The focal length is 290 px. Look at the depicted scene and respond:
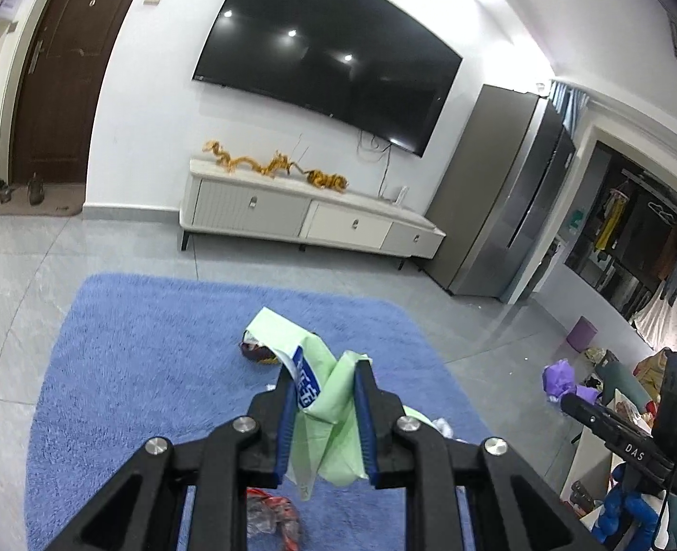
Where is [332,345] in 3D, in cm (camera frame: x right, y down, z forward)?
(-0.9, 10.1, 41.5)

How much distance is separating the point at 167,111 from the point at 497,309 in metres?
2.852

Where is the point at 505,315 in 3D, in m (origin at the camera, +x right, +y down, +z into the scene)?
(1.521, 0.341, 2.334)

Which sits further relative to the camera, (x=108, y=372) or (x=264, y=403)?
(x=108, y=372)

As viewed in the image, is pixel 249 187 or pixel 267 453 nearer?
pixel 267 453

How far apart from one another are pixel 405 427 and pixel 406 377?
368mm

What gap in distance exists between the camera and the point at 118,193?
1198mm

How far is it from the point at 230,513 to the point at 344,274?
1688 millimetres

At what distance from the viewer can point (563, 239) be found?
10.118ft

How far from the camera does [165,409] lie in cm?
23.0

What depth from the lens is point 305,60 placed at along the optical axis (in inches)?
47.83

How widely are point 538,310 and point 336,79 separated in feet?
11.266

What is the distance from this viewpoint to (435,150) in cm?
203.8

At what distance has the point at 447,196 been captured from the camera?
2.183 metres

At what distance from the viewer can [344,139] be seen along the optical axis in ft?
5.484

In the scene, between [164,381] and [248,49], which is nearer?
[164,381]

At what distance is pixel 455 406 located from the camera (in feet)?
1.293
